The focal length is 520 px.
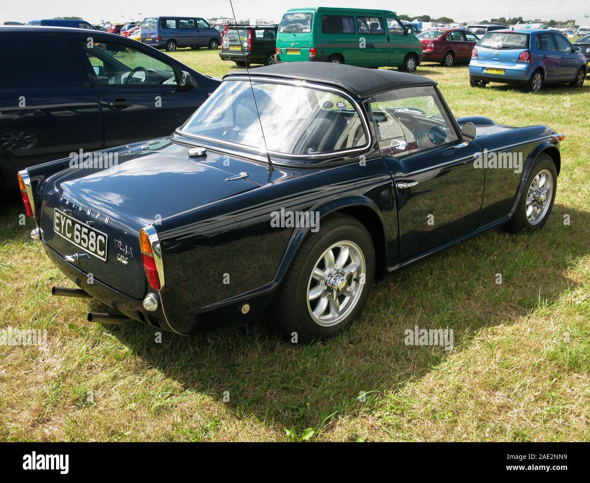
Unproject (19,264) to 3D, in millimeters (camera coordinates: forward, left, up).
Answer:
(4090, 2170, -182)

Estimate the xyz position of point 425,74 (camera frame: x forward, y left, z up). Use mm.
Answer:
(16922, -4235, 5440)

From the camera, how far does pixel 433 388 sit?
2.91 meters

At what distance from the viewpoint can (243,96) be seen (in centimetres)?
366

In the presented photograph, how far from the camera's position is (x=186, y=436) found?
252 centimetres

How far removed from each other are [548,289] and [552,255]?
688mm

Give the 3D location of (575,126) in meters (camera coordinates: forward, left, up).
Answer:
(9.62, -5.20, 2.13)

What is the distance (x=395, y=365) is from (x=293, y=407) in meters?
0.72

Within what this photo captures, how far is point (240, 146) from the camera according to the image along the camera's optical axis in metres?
3.30

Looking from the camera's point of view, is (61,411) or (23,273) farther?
(23,273)

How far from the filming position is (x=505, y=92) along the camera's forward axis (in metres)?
13.1

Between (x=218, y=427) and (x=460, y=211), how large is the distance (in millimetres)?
2380

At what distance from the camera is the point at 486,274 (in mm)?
4133

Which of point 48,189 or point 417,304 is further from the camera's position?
point 417,304

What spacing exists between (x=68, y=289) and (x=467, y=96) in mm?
11588

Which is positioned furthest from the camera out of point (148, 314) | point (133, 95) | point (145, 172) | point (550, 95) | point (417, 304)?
point (550, 95)

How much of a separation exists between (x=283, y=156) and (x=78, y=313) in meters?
1.73

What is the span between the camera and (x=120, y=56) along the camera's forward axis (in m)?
5.41

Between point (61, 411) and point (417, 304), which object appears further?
point (417, 304)

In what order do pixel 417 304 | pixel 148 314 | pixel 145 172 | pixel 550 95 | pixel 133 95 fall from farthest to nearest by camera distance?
1. pixel 550 95
2. pixel 133 95
3. pixel 417 304
4. pixel 145 172
5. pixel 148 314

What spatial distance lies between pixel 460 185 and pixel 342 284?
4.43ft

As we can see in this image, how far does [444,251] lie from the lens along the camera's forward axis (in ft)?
12.7
